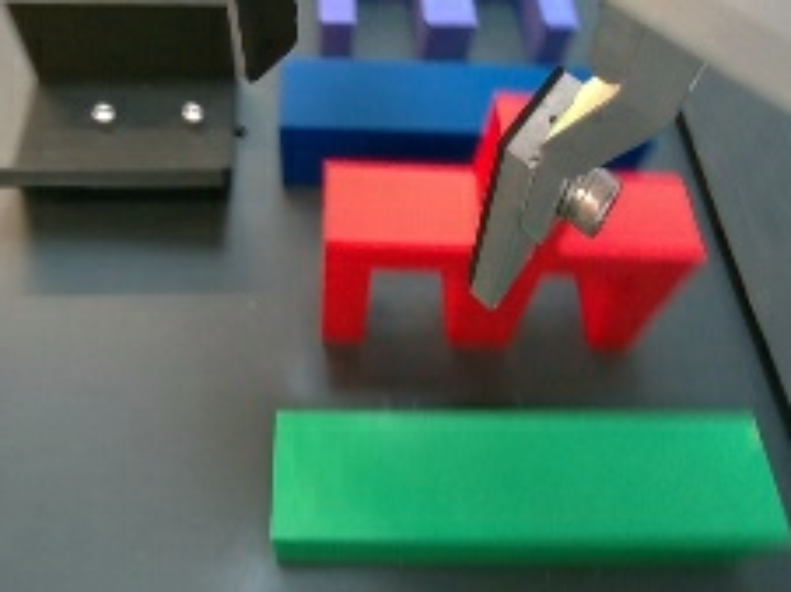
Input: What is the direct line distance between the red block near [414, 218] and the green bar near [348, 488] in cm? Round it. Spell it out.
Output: Eight centimetres.
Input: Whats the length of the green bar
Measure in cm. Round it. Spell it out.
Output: Twenty centimetres.
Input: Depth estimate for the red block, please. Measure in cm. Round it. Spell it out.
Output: Twenty-two centimetres.
